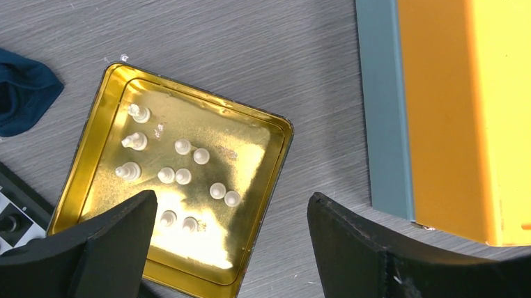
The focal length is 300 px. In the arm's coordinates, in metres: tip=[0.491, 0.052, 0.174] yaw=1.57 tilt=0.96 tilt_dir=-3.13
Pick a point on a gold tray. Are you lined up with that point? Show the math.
Gold tray: at (196, 260)
Spot straight below the gripper: (235, 192)
Offset right in the image ≈ -0.039 m
Offset up in the image ≈ -0.068 m
Image right, in the arm's axes = (cos(yaw), sin(yaw)) = (cos(1.57), sin(1.57)) = (0.001, 1.000)
Image up, in the arm's axes = (-sin(yaw), cos(yaw)) = (-1.000, 0.001)
Move = offset right × image right + offset up × image up = -0.039 × (0.001, 1.000) + (-0.068) × (-1.000, 0.001) = (0.068, -0.039) m
Target = tip + move = (0.491, 0.052) + (0.068, -0.039) = (0.559, 0.013) m
Length of the move = √(0.068² + (-0.039)²) = 0.078 m
Lined up (within 0.02 m)? 0.078 ≥ 0.02, so no
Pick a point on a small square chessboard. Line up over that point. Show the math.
Small square chessboard: at (18, 203)
Spot straight below the gripper: (235, 192)
Offset right in the image ≈ -0.210 m
Offset up in the image ≈ -0.010 m
Image right, in the arm's axes = (cos(yaw), sin(yaw)) = (cos(1.57), sin(1.57)) = (0.001, 1.000)
Image up, in the arm's axes = (-sin(yaw), cos(yaw)) = (-1.000, 0.001)
Move = offset right × image right + offset up × image up = -0.210 × (0.001, 1.000) + (-0.010) × (-1.000, 0.001) = (0.010, -0.210) m
Target = tip + move = (0.491, 0.052) + (0.010, -0.210) = (0.501, -0.158) m
Length of the move = √(0.010² + (-0.210)²) = 0.210 m
Already lined up (within 0.02 m)? 0.210 ≥ 0.02, so no
